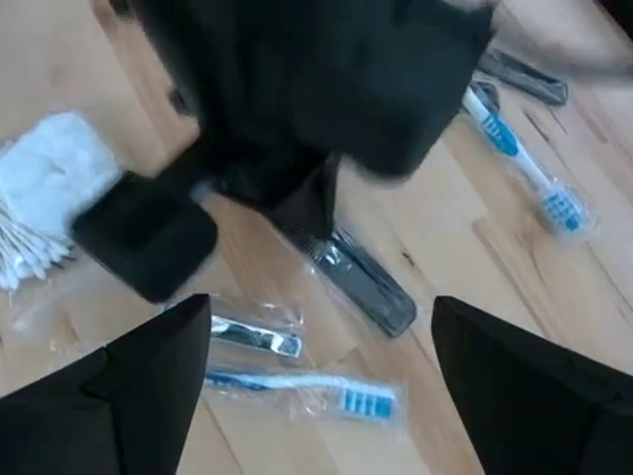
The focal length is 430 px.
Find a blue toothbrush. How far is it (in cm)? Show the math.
Position in the image: (565, 211)
Endpoints: (473, 119), (583, 231)
Apparent span = sqrt((583 - 473)^2 + (231 - 119)^2) = 157 px
Physical span ≈ 10.8 cm
Depth = focal length * physical span / apparent span = 430 * 10.8 / 157 = 29.6 cm
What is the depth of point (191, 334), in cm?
8.8
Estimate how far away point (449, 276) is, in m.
0.269
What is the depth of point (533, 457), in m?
0.070
